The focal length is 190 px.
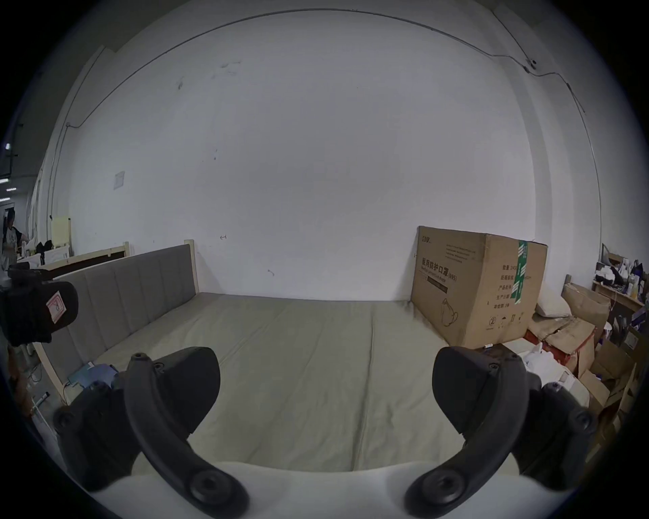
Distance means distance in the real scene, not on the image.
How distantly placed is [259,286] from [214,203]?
62.6 cm

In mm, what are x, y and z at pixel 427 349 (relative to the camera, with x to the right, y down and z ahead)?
(418, 366, 656)

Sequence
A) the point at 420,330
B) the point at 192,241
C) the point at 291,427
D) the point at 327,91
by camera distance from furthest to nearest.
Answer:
the point at 192,241
the point at 327,91
the point at 420,330
the point at 291,427

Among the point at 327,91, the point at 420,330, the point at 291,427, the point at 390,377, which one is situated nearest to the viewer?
the point at 291,427

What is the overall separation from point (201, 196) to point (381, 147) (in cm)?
120.3

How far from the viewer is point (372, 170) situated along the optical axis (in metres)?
1.043

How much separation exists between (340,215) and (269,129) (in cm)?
72.6

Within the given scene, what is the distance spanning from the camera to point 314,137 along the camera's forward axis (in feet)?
3.320

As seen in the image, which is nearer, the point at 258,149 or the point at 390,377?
the point at 390,377

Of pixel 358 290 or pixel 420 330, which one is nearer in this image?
pixel 420 330

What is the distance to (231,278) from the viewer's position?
1.194 metres

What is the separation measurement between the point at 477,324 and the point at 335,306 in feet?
2.448

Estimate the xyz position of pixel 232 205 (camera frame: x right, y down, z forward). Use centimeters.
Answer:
(-58.1, -34.2, 110.2)

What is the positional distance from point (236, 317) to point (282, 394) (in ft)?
1.799

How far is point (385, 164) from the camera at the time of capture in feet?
3.378

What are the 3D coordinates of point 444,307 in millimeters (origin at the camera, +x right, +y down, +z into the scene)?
(568, 224, 778)

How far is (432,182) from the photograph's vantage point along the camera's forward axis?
1.031 meters

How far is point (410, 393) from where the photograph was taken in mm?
452

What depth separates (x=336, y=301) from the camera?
1.176 meters

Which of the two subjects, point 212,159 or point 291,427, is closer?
point 291,427

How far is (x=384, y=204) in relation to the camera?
1.083 m

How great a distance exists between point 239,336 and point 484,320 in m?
1.026

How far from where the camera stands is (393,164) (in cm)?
102.6
